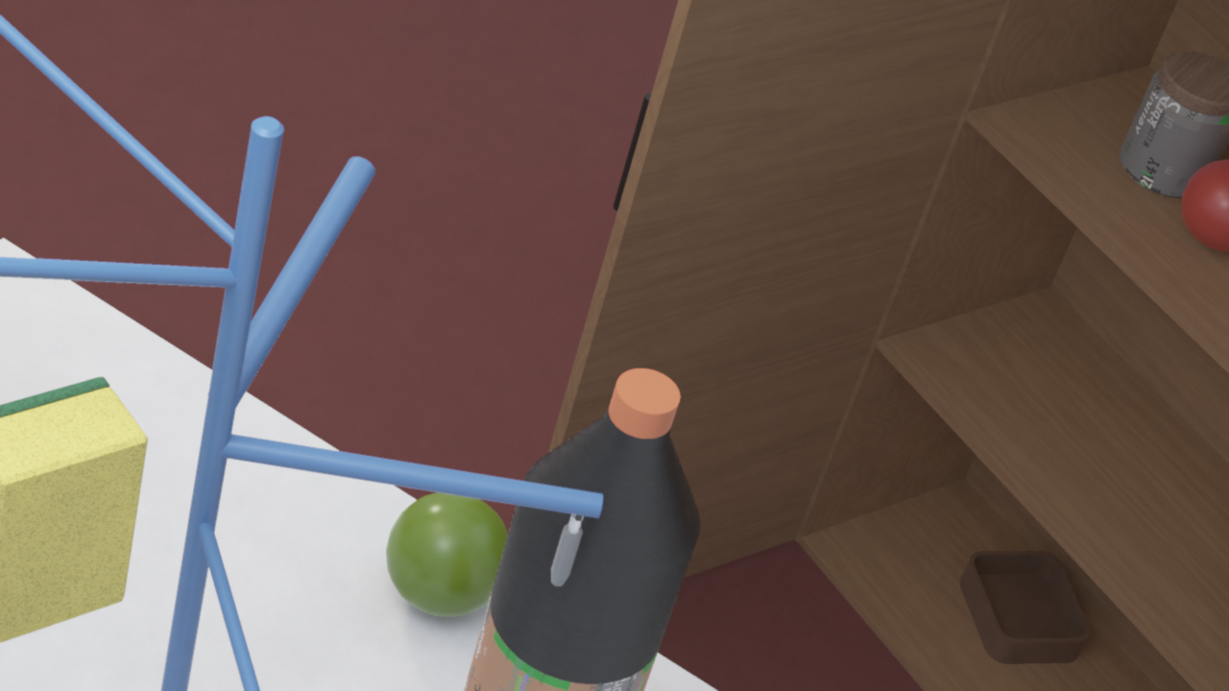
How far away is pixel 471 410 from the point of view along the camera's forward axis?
8.780 ft

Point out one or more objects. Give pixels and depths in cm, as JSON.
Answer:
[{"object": "bottle", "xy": [610, 561], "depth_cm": 118.1}]

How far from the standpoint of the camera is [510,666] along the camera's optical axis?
1.244 metres

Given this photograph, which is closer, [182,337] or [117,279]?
[117,279]

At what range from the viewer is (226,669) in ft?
4.564

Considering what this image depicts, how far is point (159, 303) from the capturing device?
2.690 m

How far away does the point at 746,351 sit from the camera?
2.339m

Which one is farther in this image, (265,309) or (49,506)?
(265,309)

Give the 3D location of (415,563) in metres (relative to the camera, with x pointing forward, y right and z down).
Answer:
(1.411, -0.110, 0.121)

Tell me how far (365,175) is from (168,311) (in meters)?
1.551

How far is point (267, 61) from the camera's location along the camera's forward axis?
3.042 metres

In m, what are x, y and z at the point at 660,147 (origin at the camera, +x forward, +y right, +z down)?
(2.058, 0.037, -0.160)

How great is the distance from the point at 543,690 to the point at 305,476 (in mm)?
323

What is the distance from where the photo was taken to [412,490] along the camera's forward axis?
2.570 meters

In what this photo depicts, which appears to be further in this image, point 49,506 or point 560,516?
point 560,516

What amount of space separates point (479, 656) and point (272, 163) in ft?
1.175

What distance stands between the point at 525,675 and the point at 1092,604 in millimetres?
1501

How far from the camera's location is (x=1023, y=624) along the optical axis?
8.549ft
